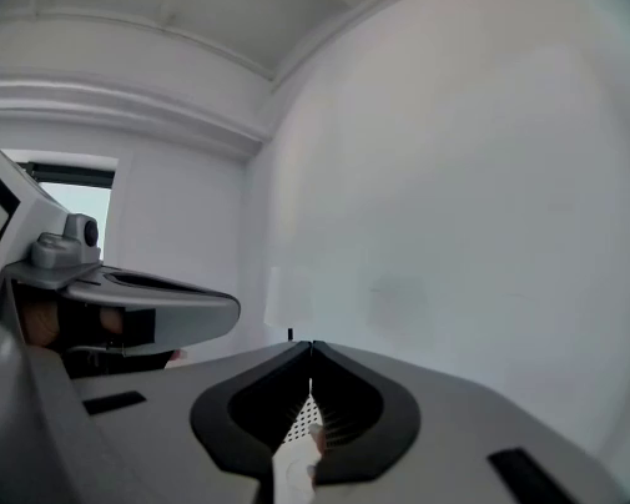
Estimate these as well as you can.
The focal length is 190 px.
Report the depth value at point (223, 159). Tell me briefly. -> The estimated depth of point (223, 159) from the camera is 150.8 cm.
Seen from the camera, which is farther off, point (152, 182) or point (319, 185)? Tell me briefly. -> Of point (152, 182) and point (319, 185), the one farther from the camera is point (152, 182).
How far from the camera would you say point (170, 240) is? Tell me briefly. -> The z-distance from the camera to point (170, 240) is 123.5 cm.
How far is point (152, 182) located from point (291, 191)? Tell me briefly. -> The distance of point (152, 182) from point (291, 191) is about 112.7 cm.
